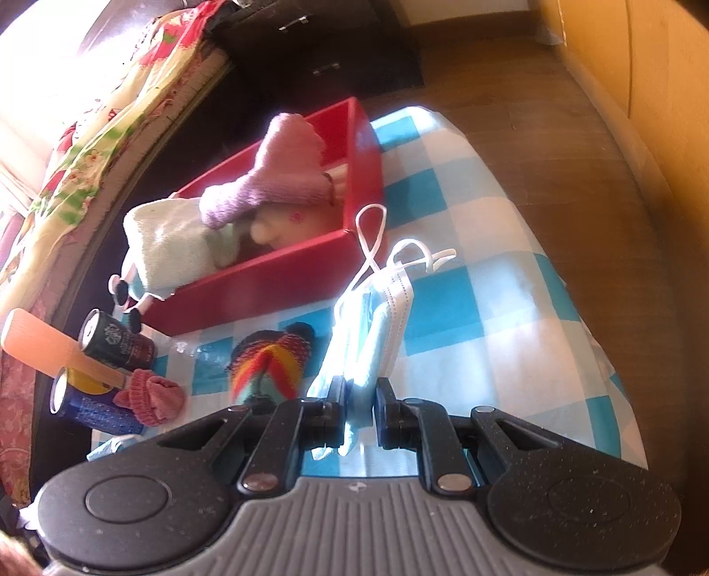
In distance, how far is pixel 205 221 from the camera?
0.772 feet

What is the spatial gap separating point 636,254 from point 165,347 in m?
0.702

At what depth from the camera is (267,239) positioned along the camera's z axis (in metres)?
0.237

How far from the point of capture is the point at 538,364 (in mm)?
177

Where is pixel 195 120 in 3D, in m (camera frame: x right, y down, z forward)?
(-0.448, -0.519, 0.727)

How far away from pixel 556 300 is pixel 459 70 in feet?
3.202

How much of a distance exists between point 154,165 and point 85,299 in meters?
0.357

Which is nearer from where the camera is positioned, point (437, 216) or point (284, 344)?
point (284, 344)

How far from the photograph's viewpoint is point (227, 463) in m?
0.066

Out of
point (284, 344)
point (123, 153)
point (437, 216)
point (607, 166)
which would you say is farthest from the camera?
point (123, 153)

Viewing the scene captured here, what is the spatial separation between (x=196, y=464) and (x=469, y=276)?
8.10 inches

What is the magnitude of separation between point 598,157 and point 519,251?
0.537 metres

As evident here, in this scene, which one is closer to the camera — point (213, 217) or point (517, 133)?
point (213, 217)

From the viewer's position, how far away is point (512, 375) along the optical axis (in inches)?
7.16

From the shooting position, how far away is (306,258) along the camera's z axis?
0.217 metres

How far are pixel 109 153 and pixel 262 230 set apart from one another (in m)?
0.614

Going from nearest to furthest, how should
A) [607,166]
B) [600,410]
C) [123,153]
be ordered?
[600,410] < [607,166] < [123,153]

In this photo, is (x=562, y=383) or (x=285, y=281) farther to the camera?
(x=285, y=281)

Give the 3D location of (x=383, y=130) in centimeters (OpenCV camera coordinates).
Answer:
(3.1, -20.4, 33.9)

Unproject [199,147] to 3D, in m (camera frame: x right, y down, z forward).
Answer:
(-0.434, -0.443, 0.757)

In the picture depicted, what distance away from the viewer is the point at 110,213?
544 millimetres

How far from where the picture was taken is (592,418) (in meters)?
0.151

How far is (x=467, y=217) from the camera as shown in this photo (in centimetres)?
24.1
